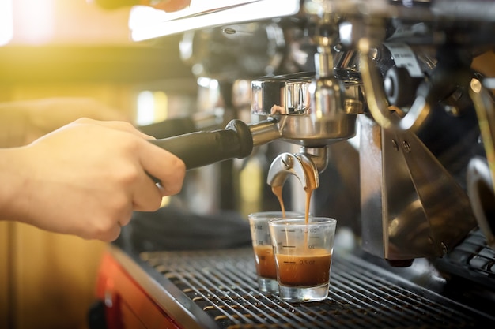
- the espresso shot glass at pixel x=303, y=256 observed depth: 76.4 centimetres
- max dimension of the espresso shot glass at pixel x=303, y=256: 6.4 centimetres
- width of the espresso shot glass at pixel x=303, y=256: 4.3 centimetres
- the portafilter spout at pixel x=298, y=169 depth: 77.6 centimetres
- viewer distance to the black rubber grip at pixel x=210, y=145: 73.3 centimetres
